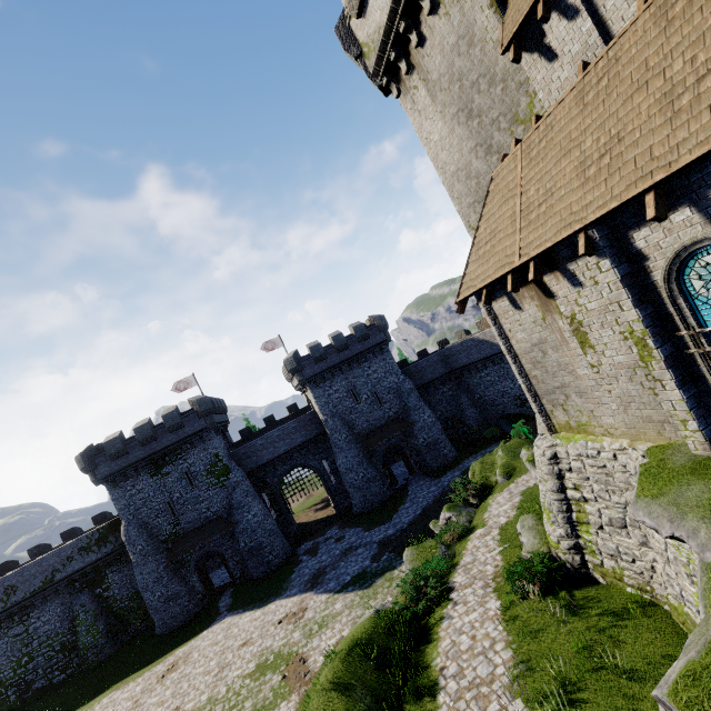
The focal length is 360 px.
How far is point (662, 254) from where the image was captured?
711cm

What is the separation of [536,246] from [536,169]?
7.29 feet

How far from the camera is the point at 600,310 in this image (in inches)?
348

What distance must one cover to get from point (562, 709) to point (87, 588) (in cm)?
4072

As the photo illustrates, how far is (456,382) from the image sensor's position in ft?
135

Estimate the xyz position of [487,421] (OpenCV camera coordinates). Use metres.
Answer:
(14.79, 7.43, 39.94)

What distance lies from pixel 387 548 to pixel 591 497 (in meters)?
18.7

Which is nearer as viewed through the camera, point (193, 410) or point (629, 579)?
point (629, 579)

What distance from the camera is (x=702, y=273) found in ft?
22.1

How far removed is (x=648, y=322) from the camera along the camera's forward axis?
762 centimetres

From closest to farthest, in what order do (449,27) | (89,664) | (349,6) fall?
(449,27), (349,6), (89,664)

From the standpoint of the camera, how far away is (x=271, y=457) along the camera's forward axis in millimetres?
37344

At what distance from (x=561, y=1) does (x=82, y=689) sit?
4697 centimetres

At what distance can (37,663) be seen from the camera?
31.1 m

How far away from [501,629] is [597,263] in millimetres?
11224

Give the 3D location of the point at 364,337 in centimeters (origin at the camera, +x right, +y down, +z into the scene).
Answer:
(100, -194, 3766)

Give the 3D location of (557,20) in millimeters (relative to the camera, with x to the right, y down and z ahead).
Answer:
(5353, -8892, 9438)

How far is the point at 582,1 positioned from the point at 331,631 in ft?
89.6

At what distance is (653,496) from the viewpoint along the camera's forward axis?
7.40 metres

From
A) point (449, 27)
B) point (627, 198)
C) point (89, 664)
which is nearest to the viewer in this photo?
point (627, 198)

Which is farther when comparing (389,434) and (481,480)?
(389,434)

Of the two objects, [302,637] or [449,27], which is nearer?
[449,27]

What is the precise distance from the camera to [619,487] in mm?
9984
